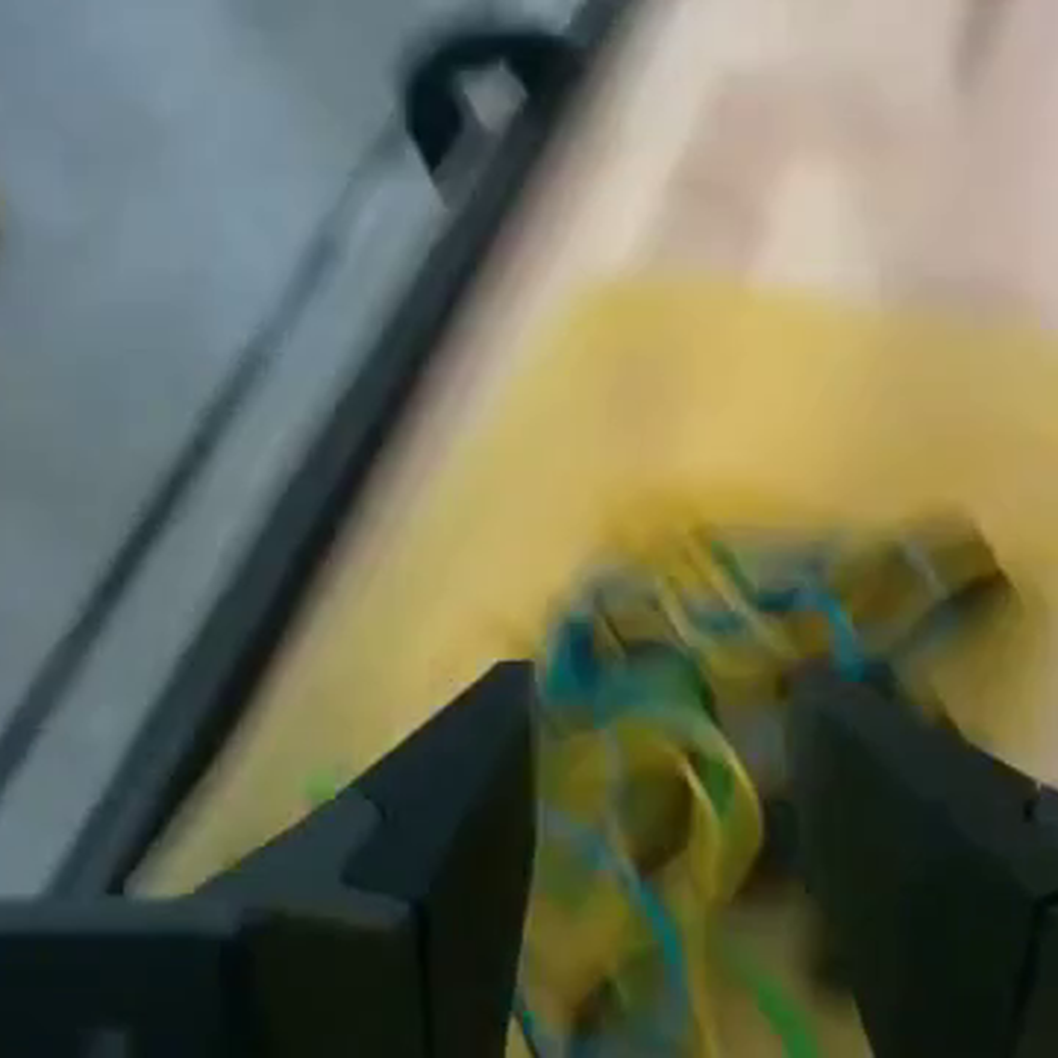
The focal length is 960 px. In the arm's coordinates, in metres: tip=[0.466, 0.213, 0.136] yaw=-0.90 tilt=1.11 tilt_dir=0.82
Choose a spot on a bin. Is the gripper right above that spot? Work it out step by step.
Bin: pixel (809, 442)
Spot straight below the gripper: (795, 993)
Offset right in the picture ≈ 0.026 m
Offset up in the picture ≈ 0.110 m
Picture right, in the arm's axes = (cos(yaw), sin(yaw)) = (cos(-0.90), sin(-0.90)) = (0.622, -0.783)
Picture up, in the arm's axes = (-sin(yaw), cos(yaw)) = (0.783, 0.622)
Move = offset right * picture right + offset up * picture up = 0.026 * (0.622, -0.783) + 0.110 * (0.783, 0.622) = (0.102, 0.048) m
New position = tip + move = (0.466, 0.213) + (0.102, 0.048) = (0.568, 0.261) m
Length of the move = sqrt(0.102^2 + 0.048^2) = 0.113 m
Lined up (within 0.02 m)? 0.113 >= 0.02, so no
